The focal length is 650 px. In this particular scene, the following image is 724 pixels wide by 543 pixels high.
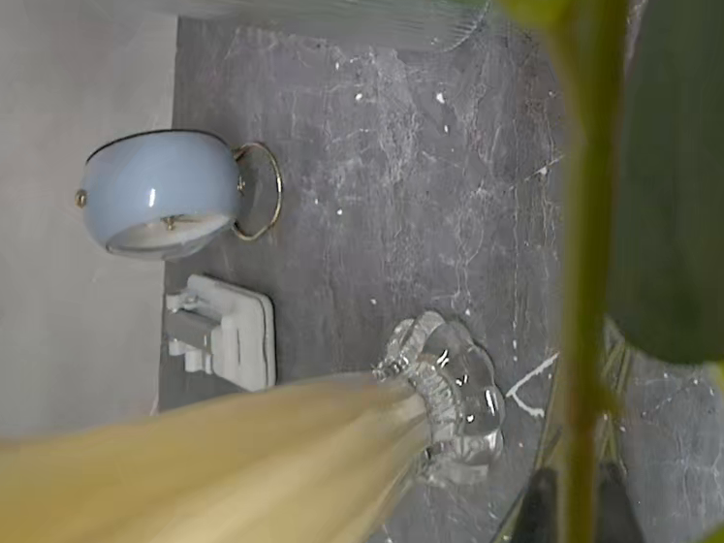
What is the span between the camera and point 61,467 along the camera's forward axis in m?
0.276

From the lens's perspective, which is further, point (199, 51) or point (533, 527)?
point (199, 51)

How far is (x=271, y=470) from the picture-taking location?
0.300m

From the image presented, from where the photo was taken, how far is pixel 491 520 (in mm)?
389

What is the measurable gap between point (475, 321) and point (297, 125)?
18.7cm

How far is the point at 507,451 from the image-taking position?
1.217 feet

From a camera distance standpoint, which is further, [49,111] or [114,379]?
[114,379]

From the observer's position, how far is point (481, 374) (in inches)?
14.74

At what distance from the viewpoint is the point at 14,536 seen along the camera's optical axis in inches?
9.77

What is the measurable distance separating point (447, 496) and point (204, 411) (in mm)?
164

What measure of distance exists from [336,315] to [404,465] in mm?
141

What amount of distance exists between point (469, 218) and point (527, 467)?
129 mm

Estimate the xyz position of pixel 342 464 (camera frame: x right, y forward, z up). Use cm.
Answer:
(-0.3, 32.2, -7.7)

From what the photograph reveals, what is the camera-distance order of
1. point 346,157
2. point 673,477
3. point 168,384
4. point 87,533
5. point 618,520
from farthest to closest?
point 168,384 → point 346,157 → point 673,477 → point 87,533 → point 618,520

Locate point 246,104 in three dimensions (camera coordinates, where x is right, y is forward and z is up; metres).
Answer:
(-0.078, 0.512, 0.116)

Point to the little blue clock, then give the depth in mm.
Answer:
[162,191], 454 mm

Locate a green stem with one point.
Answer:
(589, 191)

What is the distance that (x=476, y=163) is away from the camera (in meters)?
0.349

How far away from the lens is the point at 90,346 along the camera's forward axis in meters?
0.676
